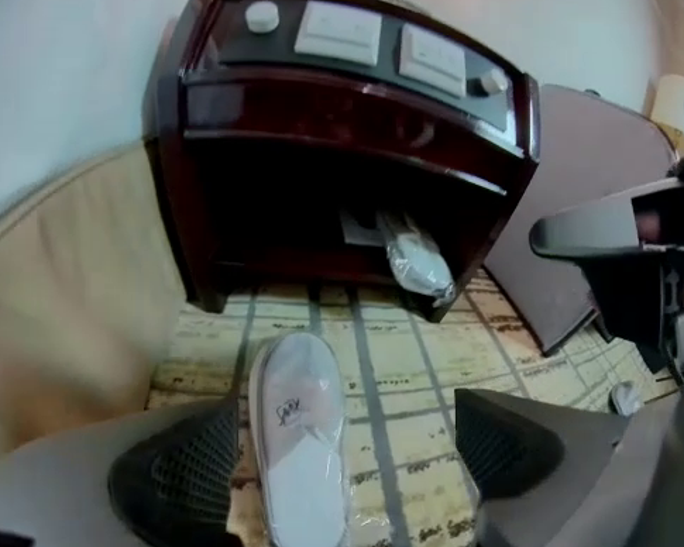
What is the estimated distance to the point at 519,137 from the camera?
0.229 metres

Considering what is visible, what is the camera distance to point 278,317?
0.387 meters

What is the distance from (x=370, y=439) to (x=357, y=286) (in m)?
0.319

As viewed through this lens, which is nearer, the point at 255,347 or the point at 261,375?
the point at 261,375

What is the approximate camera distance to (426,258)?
1.113 ft

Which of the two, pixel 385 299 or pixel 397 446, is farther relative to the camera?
pixel 385 299

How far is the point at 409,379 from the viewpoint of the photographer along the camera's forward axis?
32.9 centimetres

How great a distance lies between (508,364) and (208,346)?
0.614m

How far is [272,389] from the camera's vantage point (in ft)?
0.724

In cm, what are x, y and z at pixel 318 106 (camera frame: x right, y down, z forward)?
(-2.6, -17.9, 19.7)

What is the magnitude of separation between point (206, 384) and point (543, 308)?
0.782 m

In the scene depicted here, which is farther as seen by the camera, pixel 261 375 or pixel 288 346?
pixel 288 346

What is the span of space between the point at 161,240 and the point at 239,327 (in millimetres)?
192

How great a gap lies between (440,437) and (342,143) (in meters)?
0.426

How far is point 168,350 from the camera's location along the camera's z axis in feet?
0.936

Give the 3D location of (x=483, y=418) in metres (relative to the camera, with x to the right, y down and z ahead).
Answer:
(0.048, 0.049, 0.055)

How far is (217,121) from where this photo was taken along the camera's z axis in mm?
192

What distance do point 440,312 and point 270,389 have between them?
1.208ft

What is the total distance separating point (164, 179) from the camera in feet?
0.703

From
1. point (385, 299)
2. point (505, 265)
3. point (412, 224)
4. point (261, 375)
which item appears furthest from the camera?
point (505, 265)

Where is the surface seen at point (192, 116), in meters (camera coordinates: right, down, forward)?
(-0.166, -0.179, 0.182)

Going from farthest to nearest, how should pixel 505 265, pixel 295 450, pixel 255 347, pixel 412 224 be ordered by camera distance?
pixel 505 265 > pixel 412 224 > pixel 255 347 > pixel 295 450

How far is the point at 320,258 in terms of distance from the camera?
1.171ft
